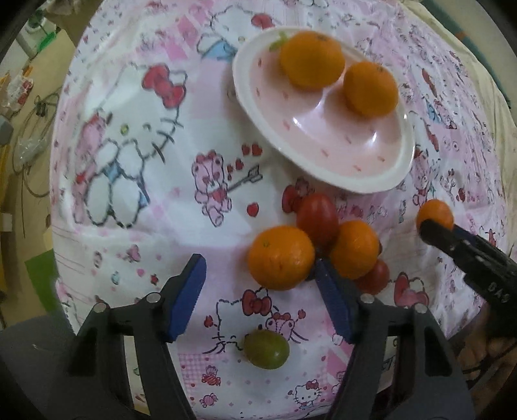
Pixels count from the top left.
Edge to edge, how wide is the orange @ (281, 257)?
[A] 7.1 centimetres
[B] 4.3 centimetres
B
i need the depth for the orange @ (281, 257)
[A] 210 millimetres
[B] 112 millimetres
B
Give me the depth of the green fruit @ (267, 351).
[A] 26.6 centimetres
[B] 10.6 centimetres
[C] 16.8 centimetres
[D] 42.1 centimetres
B
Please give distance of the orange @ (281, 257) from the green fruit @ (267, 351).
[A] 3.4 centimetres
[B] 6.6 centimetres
B
